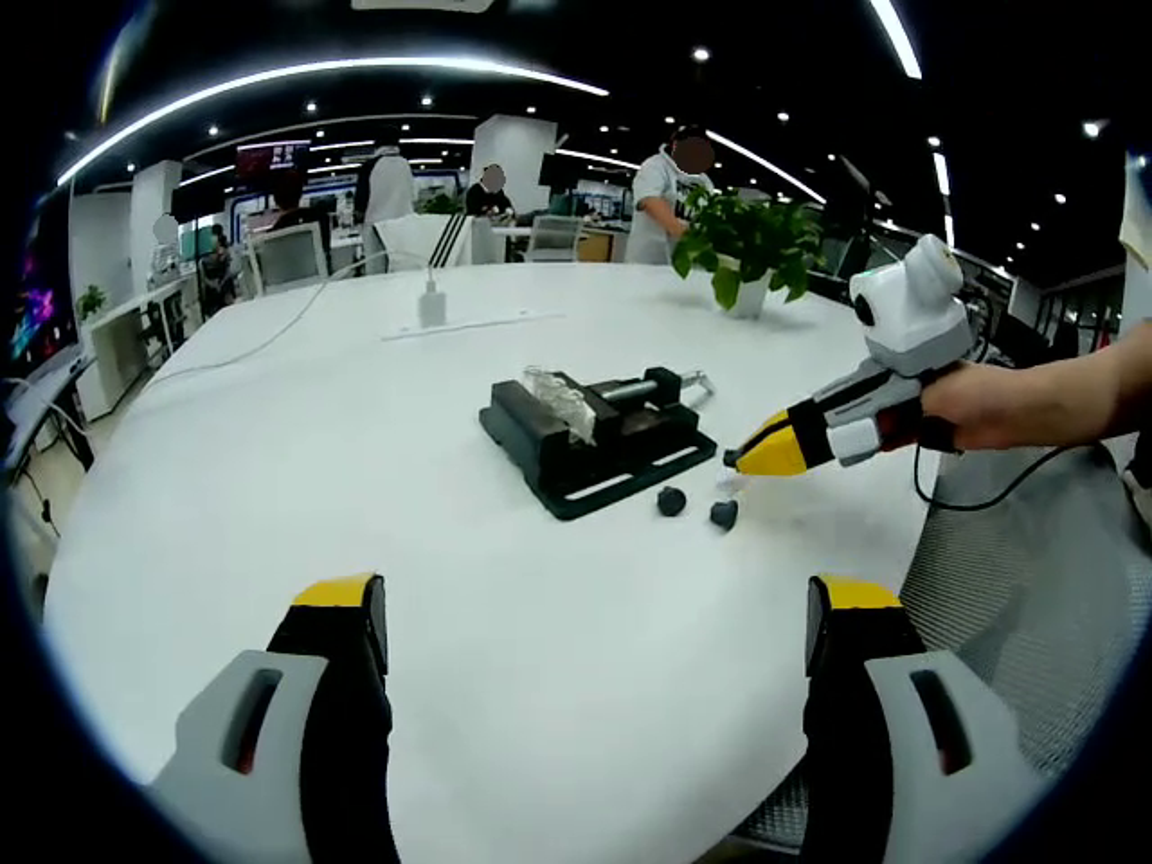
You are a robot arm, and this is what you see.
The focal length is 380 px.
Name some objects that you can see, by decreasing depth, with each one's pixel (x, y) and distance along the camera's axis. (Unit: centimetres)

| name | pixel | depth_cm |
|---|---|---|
| computer monitor | [560, 173] | 362.0 |
| gray mesh chair | [553, 238] | 313.6 |
| green potted plant | [749, 249] | 68.2 |
| white power adapter | [432, 301] | 48.0 |
| black bench vise | [643, 436] | 27.3 |
| small black knob | [670, 501] | 22.9 |
| small black knob | [724, 513] | 22.1 |

